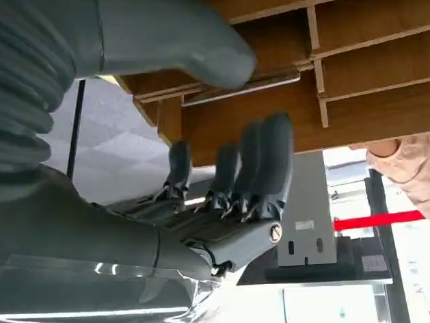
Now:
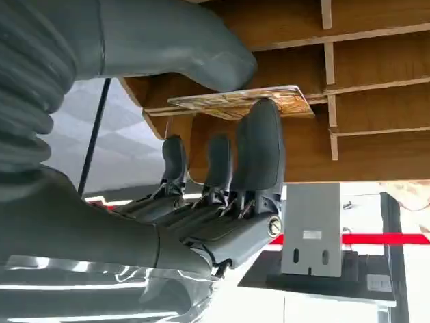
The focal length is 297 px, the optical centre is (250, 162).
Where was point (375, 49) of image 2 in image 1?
[353, 11]
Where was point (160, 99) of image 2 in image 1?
[151, 85]
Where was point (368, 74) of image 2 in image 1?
[350, 34]
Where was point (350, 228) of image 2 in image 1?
[339, 217]
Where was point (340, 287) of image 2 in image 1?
[337, 272]
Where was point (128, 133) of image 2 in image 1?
[107, 147]
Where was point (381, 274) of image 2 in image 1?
[375, 255]
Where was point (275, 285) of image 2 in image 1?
[272, 279]
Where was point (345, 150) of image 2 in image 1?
[335, 116]
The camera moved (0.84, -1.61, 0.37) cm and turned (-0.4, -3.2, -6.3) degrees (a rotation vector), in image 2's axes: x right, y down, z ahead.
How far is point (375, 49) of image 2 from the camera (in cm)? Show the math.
Match in image 1: (353, 11)
Lens distortion: small
Without the rotation = (353, 11) rotated by (0.4, 3.2, 6.3) degrees = (389, 18)
Parallax in y = 18 - 49 = -31 px
Pixels from centre = 18 - 162 = -144 px
Depth = (focal length · move down - pixels from centre · move ahead) / parallax = (297 · (-1.61) - (-144) · 0.37) / (-31) = (-478.17 - (-53.28)) / (-31) = -424.89 / (-31) = 13.7 cm
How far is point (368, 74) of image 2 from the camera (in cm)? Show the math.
Match in image 1: (350, 34)
Lens distortion: small
Without the rotation = (350, 34) rotated by (0.4, 3.2, 6.3) degrees = (383, 42)
Parallax in y = 42 - 74 = -32 px
Pixels from centre = 42 - 162 = -120 px
Depth = (focal length · move down - pixels from centre · move ahead) / parallax = (297 · (-1.61) - (-120) · 0.37) / (-32) = (-478.17 - (-44.4)) / (-32) = -433.77 / (-32) = 13.6 cm
